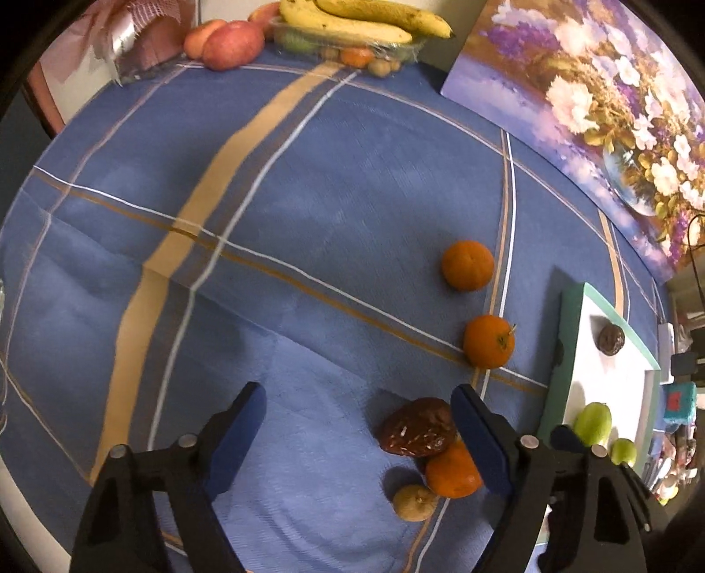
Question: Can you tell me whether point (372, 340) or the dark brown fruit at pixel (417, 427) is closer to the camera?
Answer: dark brown fruit at pixel (417, 427)

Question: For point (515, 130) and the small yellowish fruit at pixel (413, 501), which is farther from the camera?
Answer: point (515, 130)

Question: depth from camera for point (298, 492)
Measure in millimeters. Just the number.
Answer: 129

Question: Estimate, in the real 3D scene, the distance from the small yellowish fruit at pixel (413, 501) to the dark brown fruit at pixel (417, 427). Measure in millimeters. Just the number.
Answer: 48

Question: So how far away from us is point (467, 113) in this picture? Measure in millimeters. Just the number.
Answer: 234

